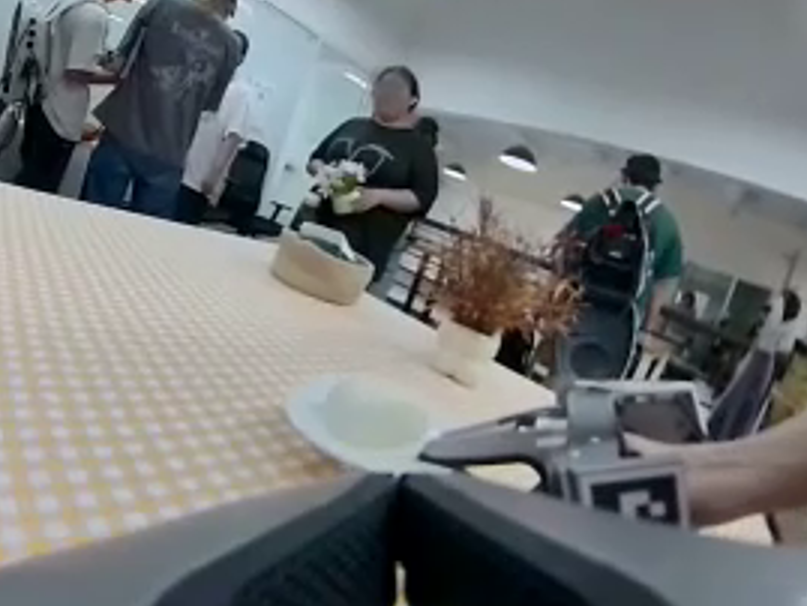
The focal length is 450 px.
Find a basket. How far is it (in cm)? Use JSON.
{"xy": [319, 265], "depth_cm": 79.9}
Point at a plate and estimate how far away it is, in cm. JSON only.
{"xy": [370, 418], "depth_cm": 34.1}
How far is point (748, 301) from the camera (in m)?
3.812
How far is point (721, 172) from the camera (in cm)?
289.1
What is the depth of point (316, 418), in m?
0.320
